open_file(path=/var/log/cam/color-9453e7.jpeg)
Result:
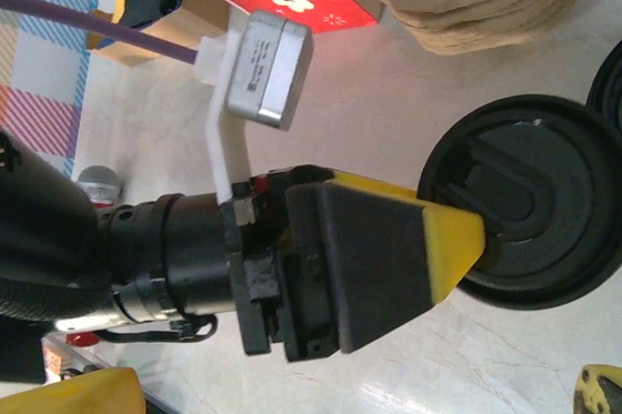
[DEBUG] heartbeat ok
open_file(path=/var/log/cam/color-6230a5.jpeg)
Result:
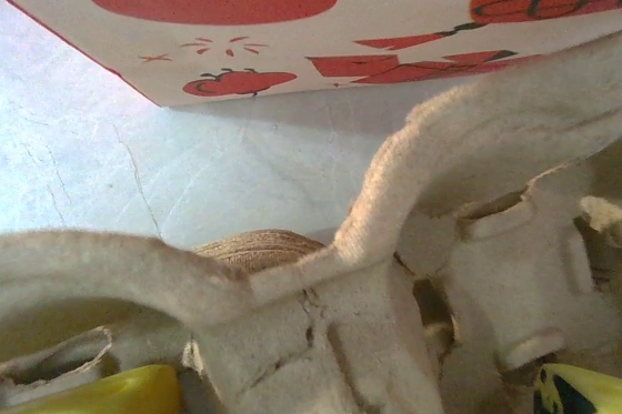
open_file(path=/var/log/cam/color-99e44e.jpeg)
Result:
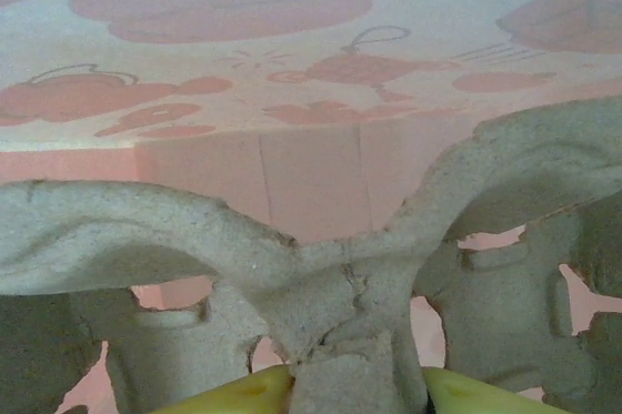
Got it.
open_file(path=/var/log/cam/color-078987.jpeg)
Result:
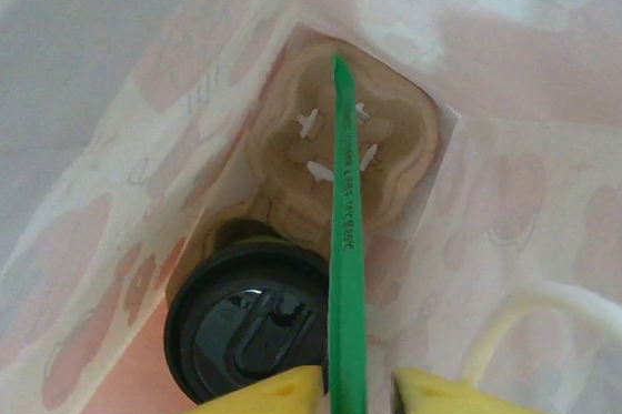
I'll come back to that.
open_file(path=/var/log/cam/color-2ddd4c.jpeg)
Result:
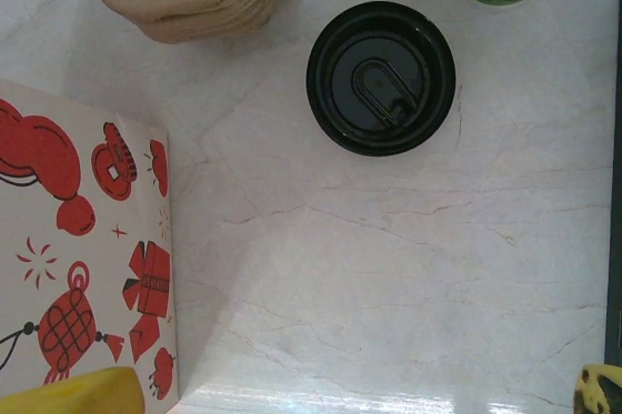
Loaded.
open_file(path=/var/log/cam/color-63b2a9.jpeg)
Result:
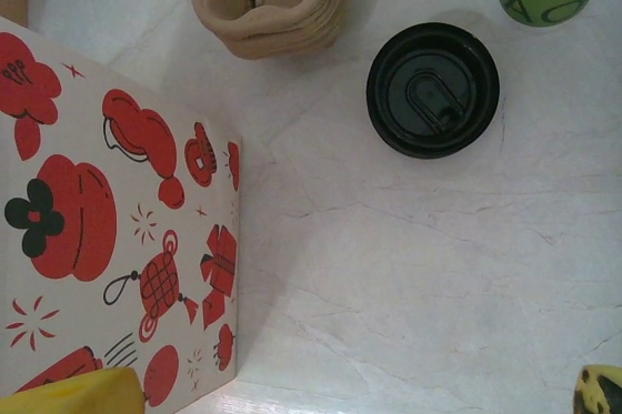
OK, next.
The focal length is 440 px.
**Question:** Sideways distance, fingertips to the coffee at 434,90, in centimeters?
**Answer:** Right by 5.8 cm

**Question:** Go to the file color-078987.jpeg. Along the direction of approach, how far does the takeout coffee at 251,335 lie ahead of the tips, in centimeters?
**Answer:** 8.5 cm

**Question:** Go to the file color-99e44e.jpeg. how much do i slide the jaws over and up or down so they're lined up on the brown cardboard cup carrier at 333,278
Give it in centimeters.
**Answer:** Left by 0.4 cm and up by 3.4 cm

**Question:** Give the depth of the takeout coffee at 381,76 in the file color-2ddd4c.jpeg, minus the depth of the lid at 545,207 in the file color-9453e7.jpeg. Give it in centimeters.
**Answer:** 11.4 cm

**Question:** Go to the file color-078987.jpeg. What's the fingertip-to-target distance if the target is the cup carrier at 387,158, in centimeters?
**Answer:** 21.3 cm

